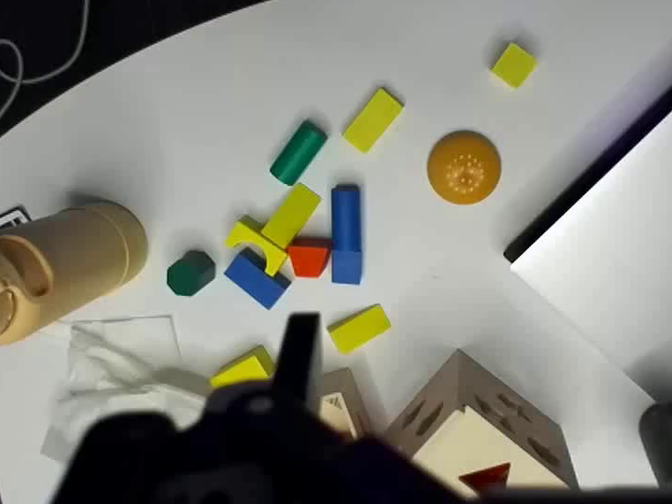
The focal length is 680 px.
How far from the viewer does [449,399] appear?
611 millimetres

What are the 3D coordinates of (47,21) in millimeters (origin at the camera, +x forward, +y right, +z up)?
(1625, -662, 532)

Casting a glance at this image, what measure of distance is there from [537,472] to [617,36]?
0.402m

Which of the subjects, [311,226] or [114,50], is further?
[114,50]

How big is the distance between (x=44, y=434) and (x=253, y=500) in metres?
0.804

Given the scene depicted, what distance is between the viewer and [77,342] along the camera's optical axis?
78.4 cm

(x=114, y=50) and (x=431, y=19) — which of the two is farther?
(x=114, y=50)

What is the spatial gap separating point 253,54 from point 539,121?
288mm

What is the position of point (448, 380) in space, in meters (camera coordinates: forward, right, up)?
(0.658, 0.109, -0.125)

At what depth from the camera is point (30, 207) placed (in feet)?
2.515

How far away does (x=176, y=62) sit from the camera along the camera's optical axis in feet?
2.302

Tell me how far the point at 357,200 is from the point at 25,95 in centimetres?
128.3

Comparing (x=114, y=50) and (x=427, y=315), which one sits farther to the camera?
(x=114, y=50)

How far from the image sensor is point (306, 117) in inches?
27.24

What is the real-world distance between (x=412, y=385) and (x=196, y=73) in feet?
1.297

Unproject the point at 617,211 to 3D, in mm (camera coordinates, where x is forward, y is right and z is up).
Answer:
(610, 256, 37)

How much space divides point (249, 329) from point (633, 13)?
19.48 inches

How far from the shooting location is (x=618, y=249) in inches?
24.45

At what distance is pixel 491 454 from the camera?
572 mm

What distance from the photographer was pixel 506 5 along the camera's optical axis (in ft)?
2.090

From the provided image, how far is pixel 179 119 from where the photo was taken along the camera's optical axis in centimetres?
71.4
